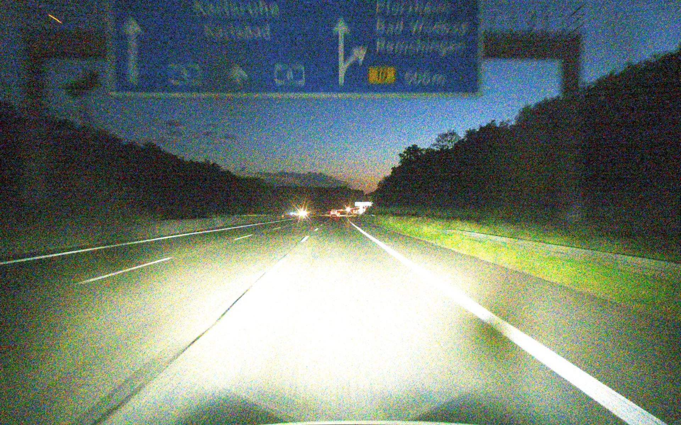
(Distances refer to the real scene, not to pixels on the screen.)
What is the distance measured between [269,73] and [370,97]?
12.2 feet

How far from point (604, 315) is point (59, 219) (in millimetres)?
18754

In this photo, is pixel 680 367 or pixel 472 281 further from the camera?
pixel 472 281

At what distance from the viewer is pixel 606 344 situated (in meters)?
6.84

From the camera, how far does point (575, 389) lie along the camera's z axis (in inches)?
199

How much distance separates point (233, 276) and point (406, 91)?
10.7 metres

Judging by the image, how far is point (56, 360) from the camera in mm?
5787

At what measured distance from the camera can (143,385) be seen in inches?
194

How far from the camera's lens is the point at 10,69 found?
19351mm

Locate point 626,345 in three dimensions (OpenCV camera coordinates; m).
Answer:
(3.37, 1.56, 6.87)

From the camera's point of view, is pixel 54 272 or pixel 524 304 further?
pixel 54 272

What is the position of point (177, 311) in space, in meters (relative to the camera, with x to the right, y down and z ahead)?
(-2.50, 1.46, 8.51)

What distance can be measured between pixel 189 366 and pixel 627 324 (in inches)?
241

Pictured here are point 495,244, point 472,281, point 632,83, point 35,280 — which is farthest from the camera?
point 632,83

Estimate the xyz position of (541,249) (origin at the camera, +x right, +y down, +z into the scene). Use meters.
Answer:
(5.04, 0.99, 14.79)

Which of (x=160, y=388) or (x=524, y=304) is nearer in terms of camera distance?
(x=160, y=388)

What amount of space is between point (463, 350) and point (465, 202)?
127 ft

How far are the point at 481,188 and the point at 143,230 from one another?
20764 millimetres

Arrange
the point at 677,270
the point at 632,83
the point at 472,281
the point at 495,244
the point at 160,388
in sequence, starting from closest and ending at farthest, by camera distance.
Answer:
the point at 160,388
the point at 677,270
the point at 472,281
the point at 495,244
the point at 632,83

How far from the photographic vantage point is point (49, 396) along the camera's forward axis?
4645 millimetres

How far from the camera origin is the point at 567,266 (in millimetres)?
13059

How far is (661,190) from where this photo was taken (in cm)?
1809

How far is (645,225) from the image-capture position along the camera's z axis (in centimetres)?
1583
